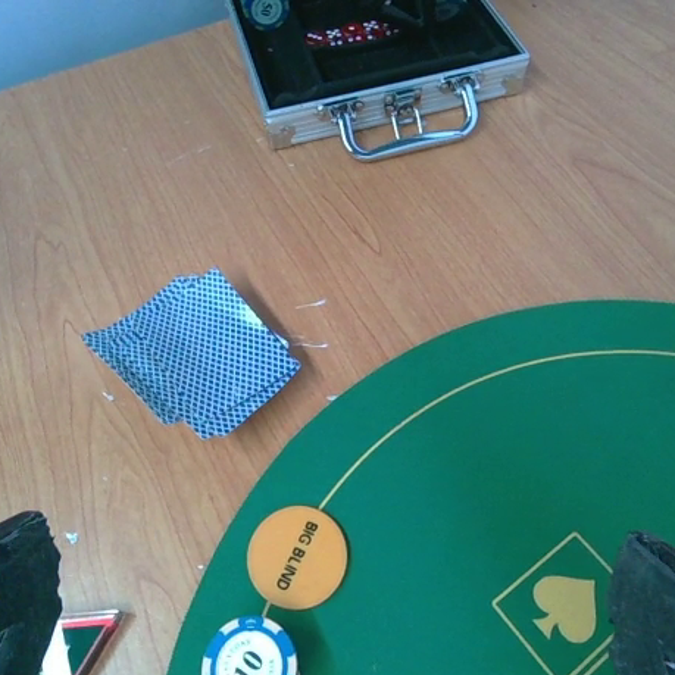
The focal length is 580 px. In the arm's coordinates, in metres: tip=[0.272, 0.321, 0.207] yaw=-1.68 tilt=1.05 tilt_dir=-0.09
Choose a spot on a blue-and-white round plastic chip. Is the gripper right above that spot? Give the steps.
Blue-and-white round plastic chip: pixel (250, 661)
Spot straight below the gripper: (357, 653)
Gap right in the picture ~ -0.044 m
Gap up in the picture ~ -0.005 m
Picture right, in the arm's axes = (cos(yaw), sin(yaw)) = (cos(-1.68), sin(-1.68)) = (-0.109, -0.994)
Picture up, in the arm's axes = (-sin(yaw), cos(yaw)) = (0.994, -0.109)
Move = gap right * picture right + gap up * picture up = -0.044 * (-0.109, -0.994) + (-0.005) * (0.994, -0.109) = (0.000, 0.044) m
New position = tip + move = (0.272, 0.321) + (0.000, 0.044) = (0.272, 0.365) m
Distance to move = sqrt(0.000**2 + 0.044**2) = 0.044 m
Lined up (within 0.02 m)? 0.044 >= 0.02, so no
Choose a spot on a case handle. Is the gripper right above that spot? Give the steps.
Case handle: pixel (463, 87)
Spot straight below the gripper: (357, 653)
Gap right in the picture ~ 0.088 m
Gap up in the picture ~ 0.372 m
Picture right, in the arm's axes = (cos(yaw), sin(yaw)) = (cos(-1.68), sin(-1.68)) = (-0.109, -0.994)
Picture up, in the arm's axes = (-sin(yaw), cos(yaw)) = (0.994, -0.109)
Move = gap right * picture right + gap up * picture up = 0.088 * (-0.109, -0.994) + 0.372 * (0.994, -0.109) = (0.360, -0.128) m
New position = tip + move = (0.272, 0.321) + (0.360, -0.128) = (0.632, 0.193) m
Distance to move = sqrt(0.360**2 + (-0.128)**2) = 0.382 m
Lined up (within 0.02 m)? 0.382 >= 0.02, so no
